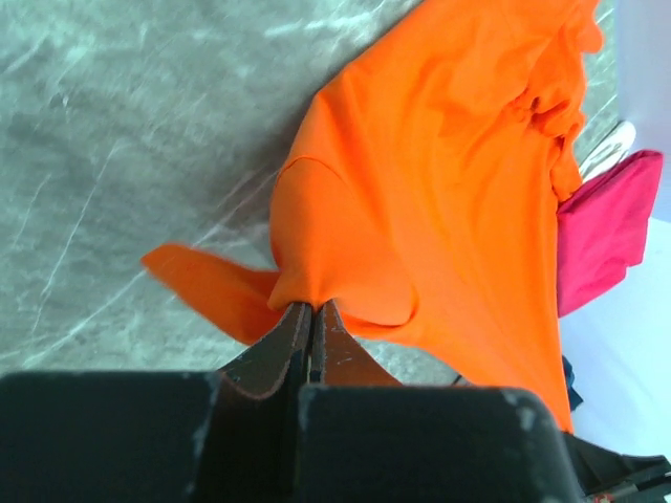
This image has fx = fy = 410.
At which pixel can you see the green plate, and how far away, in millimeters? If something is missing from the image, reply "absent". absent
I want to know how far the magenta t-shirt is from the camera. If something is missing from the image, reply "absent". about 620 mm
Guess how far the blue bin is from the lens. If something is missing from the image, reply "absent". absent
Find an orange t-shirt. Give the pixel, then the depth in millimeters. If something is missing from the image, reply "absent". column 452, row 178, 408 mm
